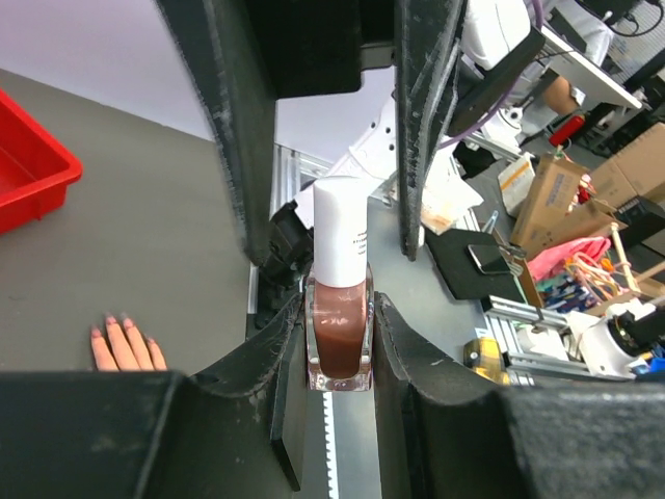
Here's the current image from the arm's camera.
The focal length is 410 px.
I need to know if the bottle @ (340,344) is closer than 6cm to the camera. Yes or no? No.
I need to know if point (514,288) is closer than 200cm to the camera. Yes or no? Yes.
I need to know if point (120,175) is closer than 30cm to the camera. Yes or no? No.
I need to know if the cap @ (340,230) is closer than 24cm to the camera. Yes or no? Yes.
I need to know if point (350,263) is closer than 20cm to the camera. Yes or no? Yes.
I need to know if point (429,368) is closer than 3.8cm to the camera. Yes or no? No.
